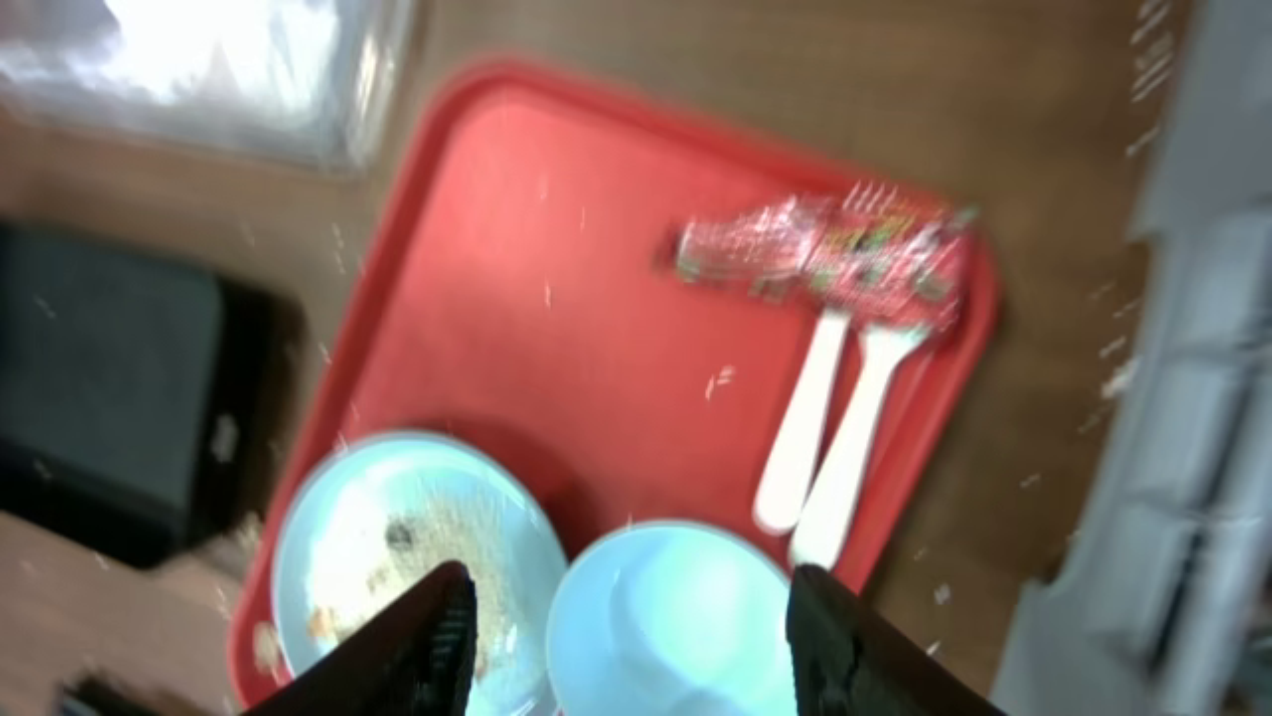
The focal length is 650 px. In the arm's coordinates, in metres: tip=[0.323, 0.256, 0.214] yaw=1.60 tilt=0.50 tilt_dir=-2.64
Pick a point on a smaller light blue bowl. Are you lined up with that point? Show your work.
Smaller light blue bowl: pixel (676, 617)
Going straight down, the gripper lands at: (746, 435)
Gap right in the image ≈ -0.034 m
Gap up in the image ≈ -0.090 m
Image right, in the arm's axes = (cos(yaw), sin(yaw)) = (cos(1.60), sin(1.60)) = (-0.029, 1.000)
Image up, in the arm's axes = (-sin(yaw), cos(yaw)) = (-1.000, -0.029)
Move = gap right × image right + gap up × image up = -0.034 × (-0.029, 1.000) + (-0.090) × (-1.000, -0.029) = (0.091, -0.031) m
New position = tip + move = (0.323, 0.256) + (0.091, -0.031) = (0.414, 0.225) m
Length of the move = √(0.091² + (-0.031)²) = 0.096 m
Lined up (within 0.02 m)? 0.096 ≥ 0.02, so no
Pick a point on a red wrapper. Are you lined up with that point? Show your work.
Red wrapper: pixel (825, 253)
Going straight down, the gripper lands at: (746, 435)
Gap right in the image ≈ 0.036 m
Gap up in the image ≈ 0.084 m
Image right, in the arm's axes = (cos(yaw), sin(yaw)) = (cos(1.60), sin(1.60)) = (-0.029, 1.000)
Image up, in the arm's axes = (-sin(yaw), cos(yaw)) = (-1.000, -0.029)
Move = gap right × image right + gap up × image up = 0.036 × (-0.029, 1.000) + 0.084 × (-1.000, -0.029) = (-0.085, 0.034) m
New position = tip + move = (0.323, 0.256) + (-0.085, 0.034) = (0.238, 0.290) m
Length of the move = √((-0.085)² + 0.034²) = 0.092 m
Lined up (within 0.02 m)? 0.092 ≥ 0.02, so no
